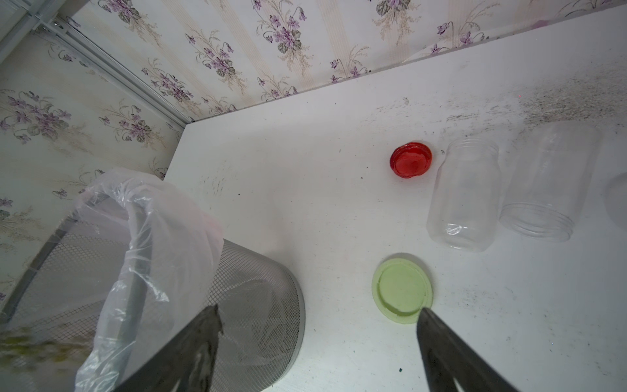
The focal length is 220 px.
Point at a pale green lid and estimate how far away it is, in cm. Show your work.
Pixel: (401, 285)
Edge pixels: (381, 312), (420, 268)
Apparent size = √((420 − 381)² + (312 − 268)²) = 59 px
Actual size ≈ 7.8 cm
Distance = focal length × actual size ÷ apparent size = 220 × 7.8 ÷ 59 = 29.1 cm
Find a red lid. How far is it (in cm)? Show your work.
Pixel: (410, 159)
Edge pixels: (406, 143), (415, 176)
Apparent size = √((415 − 406)² + (176 − 143)²) = 34 px
Actual size ≈ 5.7 cm
Distance = focal length × actual size ÷ apparent size = 220 × 5.7 ÷ 34 = 36.9 cm
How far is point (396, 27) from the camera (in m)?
0.448
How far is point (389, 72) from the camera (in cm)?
48.1
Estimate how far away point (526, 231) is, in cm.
27.9
